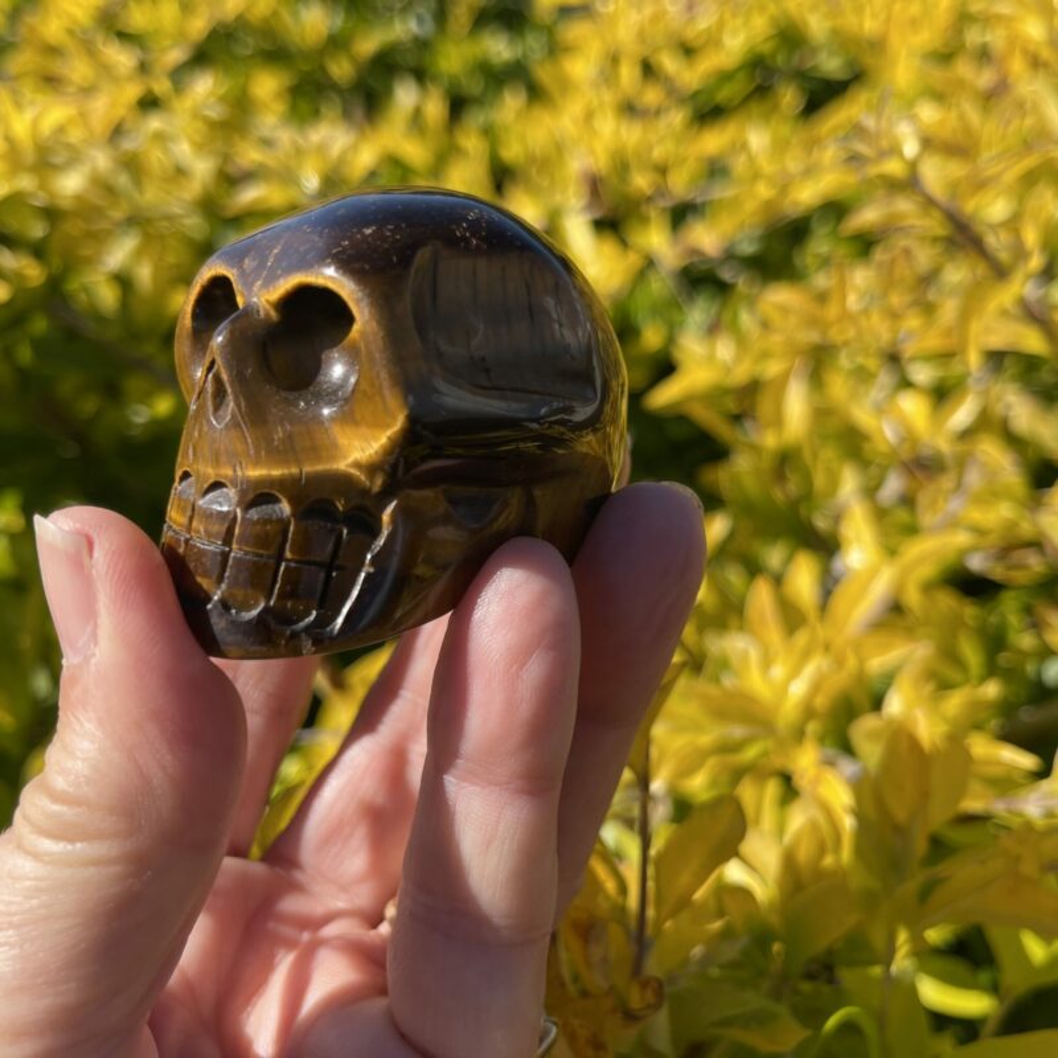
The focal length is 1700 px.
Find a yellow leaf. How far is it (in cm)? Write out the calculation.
Location: (694, 853)
Opposite edges: (655, 929), (734, 799)
Size in pixels = sqrt((734 - 655)^2 + (929 - 799)^2) = 152 px
Real size: about 2.5 cm
Depth = focal length * real size / size in pixels = 1700 * 2.5 / 152 = 28.0 cm
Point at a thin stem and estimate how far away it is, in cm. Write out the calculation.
Location: (644, 856)
Opposite edges: (639, 975), (647, 737)
Size in pixels = sqrt((647 - 639)^2 + (975 - 737)^2) = 238 px
Real size: about 3.8 cm
Depth = focal length * real size / size in pixels = 1700 * 3.8 / 238 = 27.1 cm
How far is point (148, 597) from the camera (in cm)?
22.6
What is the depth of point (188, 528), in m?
0.240
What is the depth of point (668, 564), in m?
0.262
